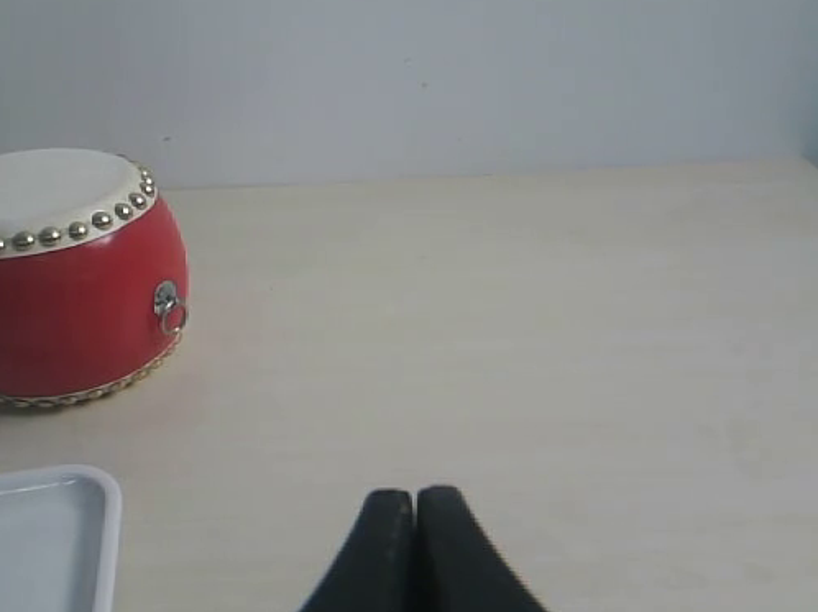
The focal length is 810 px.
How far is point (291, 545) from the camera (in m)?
0.354
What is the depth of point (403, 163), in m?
0.688
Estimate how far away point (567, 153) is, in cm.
69.5
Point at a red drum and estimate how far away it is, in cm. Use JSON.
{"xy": [45, 283], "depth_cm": 38.6}
